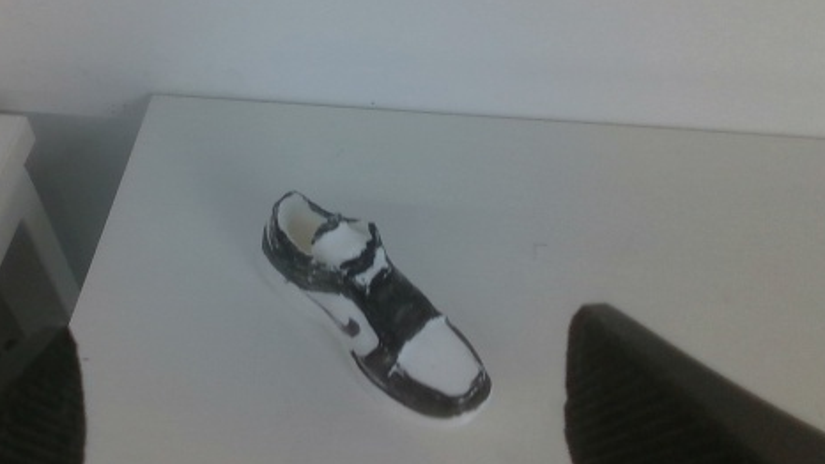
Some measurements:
How far forward, along the gripper's axis, is the shoe at pixel (415, 355) from the tips of the jaws? Use inches. A rough figure will do. Leave out the unit.
Answer: 11
L/R offset to the shoe at pixel (415, 355) from the tips? Use inches. A rough figure will do.
Answer: right 2
